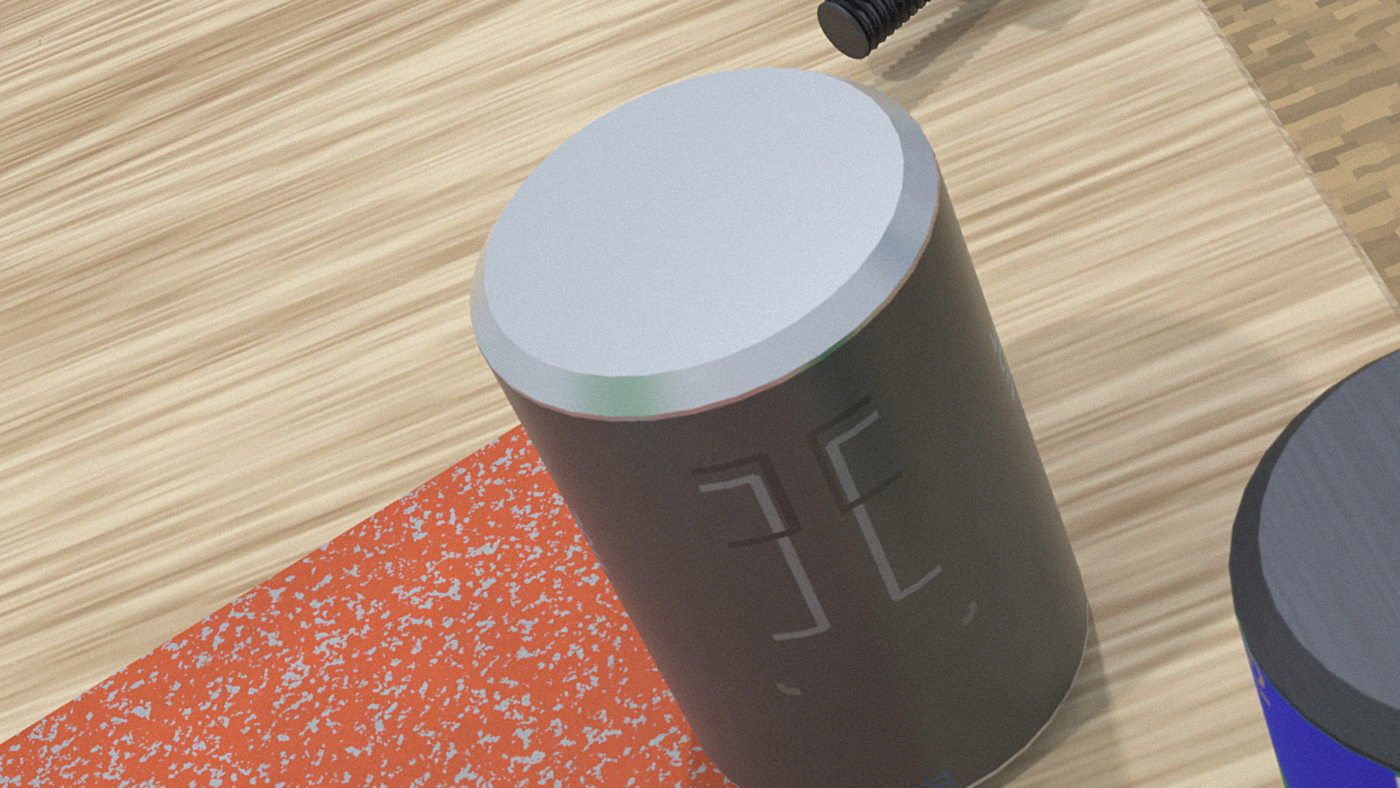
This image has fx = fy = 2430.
From where this photo was taken, how far away is the spot at pixel [705, 469]? No need to be exact. Tell me briefly.
Roughly 14 inches from the viewpoint.
Out of the spot at pixel [1341, 451] and the spot at pixel [998, 556], which one is the farther away? Answer in a sentence.
The spot at pixel [998, 556] is the farther one.
What's the straight distance from the can at pixel [789, 430] over to the spot at pixel [775, 144]? No need to be exact. Tell me briefly.
Around 2 inches, point to point.
How far does the camera sit from the can at pixel [789, 430]? No need to be exact. Tell me briefly.
Roughly 13 inches from the viewpoint.
How far back is the spot at pixel [1258, 162] relative to the spot at pixel [775, 144], as seen by the camera? No need to be exact. Tell me briefly.
5 inches behind.
Quick one: depth of the spot at pixel [754, 586]? No need to be exact. Answer in a sentence.
Its depth is about 14 inches.
What's the range from the camera to the spot at pixel [990, 302]? No need to be exact. Tell me briefly.
Approximately 19 inches.
If you stretched a string from the spot at pixel [1258, 162] straight to the spot at pixel [998, 556], how long would it be? No need to be exact. Tell me briefly.
6 inches
